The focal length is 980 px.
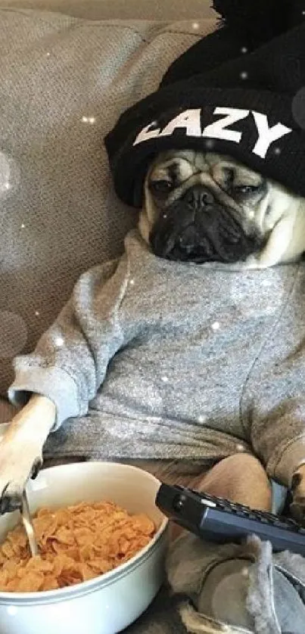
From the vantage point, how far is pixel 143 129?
1.12 m

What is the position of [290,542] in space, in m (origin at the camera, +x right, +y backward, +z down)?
(0.11, -0.80, 0.18)

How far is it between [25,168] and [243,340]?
436 millimetres

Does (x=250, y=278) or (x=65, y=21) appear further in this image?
(x=65, y=21)

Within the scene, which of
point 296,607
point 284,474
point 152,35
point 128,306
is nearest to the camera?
point 296,607

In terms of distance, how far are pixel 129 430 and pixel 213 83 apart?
0.41m

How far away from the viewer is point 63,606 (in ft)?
2.72

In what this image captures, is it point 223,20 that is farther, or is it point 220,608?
point 223,20

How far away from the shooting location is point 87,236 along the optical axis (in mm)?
1288

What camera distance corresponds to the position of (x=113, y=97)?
130cm

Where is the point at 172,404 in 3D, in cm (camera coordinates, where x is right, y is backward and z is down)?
(2, -110, 10)

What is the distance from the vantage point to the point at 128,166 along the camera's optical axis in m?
1.15

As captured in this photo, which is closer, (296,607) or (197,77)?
(296,607)

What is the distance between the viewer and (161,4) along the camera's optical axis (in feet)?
4.83

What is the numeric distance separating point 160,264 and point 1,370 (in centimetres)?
31

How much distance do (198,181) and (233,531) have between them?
0.45 metres

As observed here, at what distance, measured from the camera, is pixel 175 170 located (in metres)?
1.12

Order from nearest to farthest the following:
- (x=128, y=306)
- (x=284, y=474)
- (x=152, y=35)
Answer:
(x=284, y=474) → (x=128, y=306) → (x=152, y=35)

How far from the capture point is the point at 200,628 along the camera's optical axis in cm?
76

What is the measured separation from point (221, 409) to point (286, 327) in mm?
116

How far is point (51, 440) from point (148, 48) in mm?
551

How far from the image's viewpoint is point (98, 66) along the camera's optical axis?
134cm

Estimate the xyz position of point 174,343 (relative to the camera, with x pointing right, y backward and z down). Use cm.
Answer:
(3, -112, 3)
